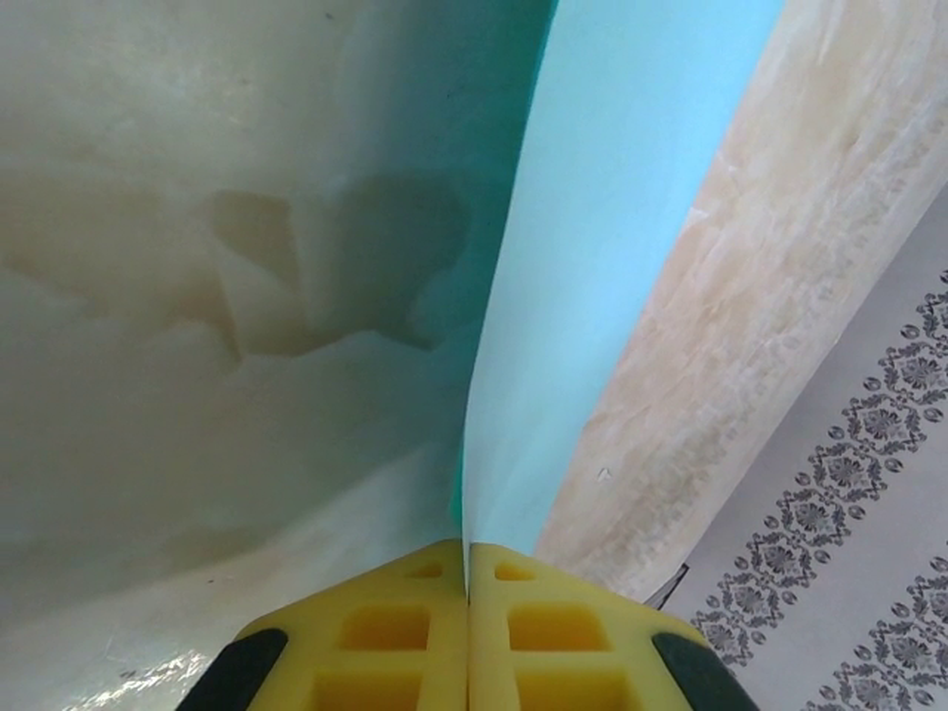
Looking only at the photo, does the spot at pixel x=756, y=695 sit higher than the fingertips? No.
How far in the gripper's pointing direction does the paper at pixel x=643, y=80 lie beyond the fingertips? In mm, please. Approximately 39 mm.
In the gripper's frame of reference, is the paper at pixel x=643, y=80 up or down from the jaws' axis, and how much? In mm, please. Up 71 mm.
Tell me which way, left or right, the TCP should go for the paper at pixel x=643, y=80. Right.
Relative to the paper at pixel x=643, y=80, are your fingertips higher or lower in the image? Lower.
